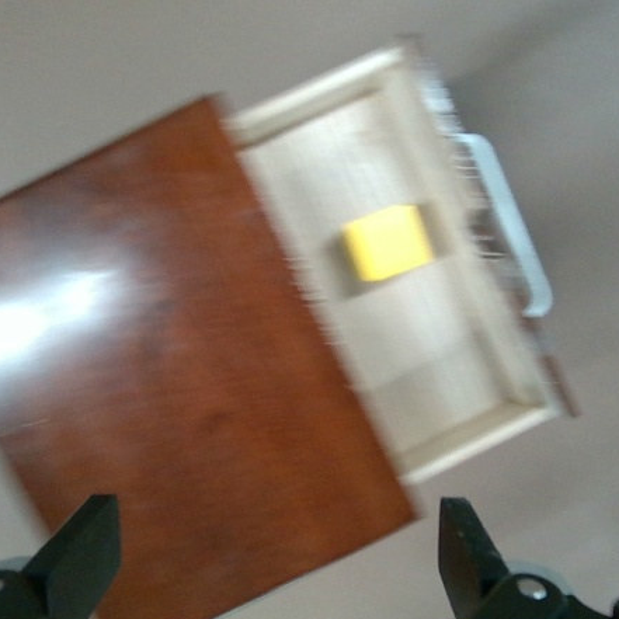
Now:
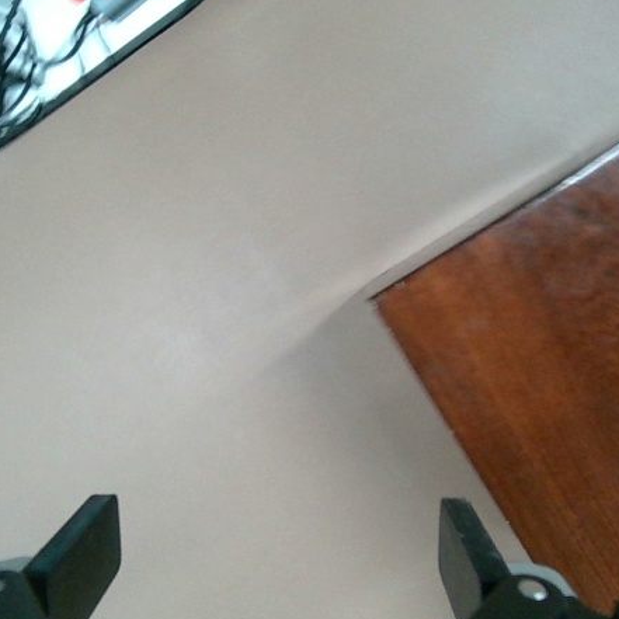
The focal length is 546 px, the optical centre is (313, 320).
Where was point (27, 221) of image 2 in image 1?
out of view
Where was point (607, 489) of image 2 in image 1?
[116, 468]
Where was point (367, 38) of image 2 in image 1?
[35, 10]
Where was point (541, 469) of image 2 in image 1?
[52, 444]
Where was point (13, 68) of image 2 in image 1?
out of view
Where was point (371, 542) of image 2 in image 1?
[19, 527]
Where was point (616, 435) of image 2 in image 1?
[125, 415]
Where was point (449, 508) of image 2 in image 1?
on the gripper
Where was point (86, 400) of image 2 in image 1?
out of view
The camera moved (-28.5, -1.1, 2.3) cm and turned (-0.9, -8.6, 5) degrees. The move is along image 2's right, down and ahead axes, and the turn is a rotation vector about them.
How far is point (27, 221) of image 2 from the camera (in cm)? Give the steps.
Match in image 1: out of view, so can't triangulate
Estimated depth ≈ 62.7 cm
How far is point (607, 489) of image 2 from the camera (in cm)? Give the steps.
Match in image 1: (116, 468)
Lens distortion: small
Without the rotation = (116, 468) rotated by (0.9, 8.6, -5) degrees = (217, 466)
Parallax in x = 217 - 607 = -390 px
Pixels from centre = 217 - 313 = -96 px
Depth = (focal length * move right - pixels from centre * move ahead) / parallax = (546 * (-28.5) - (-96) * 2.3) / (-390) = (-15561 - (-220.8)) / (-390) = -15340.2 / (-390) = 39.3 cm
